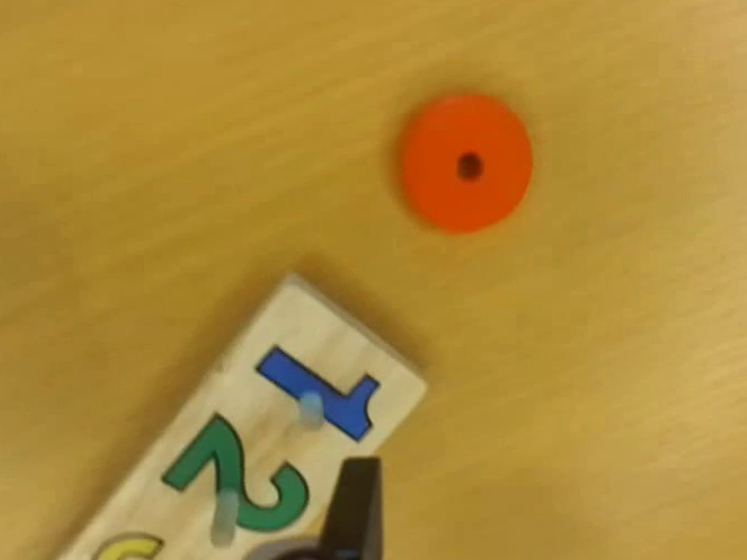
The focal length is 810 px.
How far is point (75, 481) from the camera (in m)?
0.252
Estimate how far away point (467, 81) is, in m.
0.223
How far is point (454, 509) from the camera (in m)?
0.281
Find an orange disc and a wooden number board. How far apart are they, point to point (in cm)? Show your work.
Orange disc: pixel (468, 158), depth ≈ 22.6 cm
Wooden number board: pixel (251, 455), depth ≈ 24.6 cm
Difference in the image plane ≈ 10.7 cm
Depth difference = 24.6 - 22.6 = 2.0 cm
Distance = √(difference in the image plane² + depth difference²) = √(10.7² + 2.0²) = 10.9 cm
